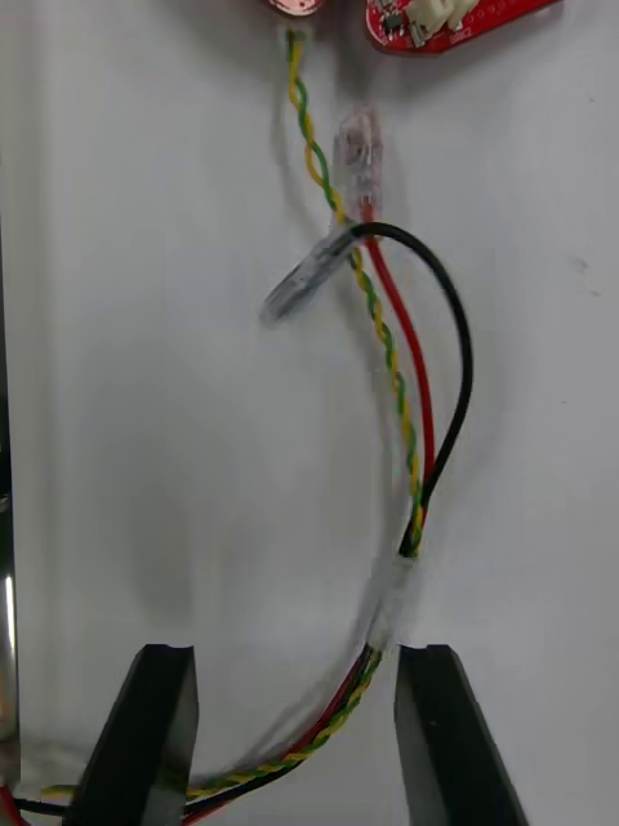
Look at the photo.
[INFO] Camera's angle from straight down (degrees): 13
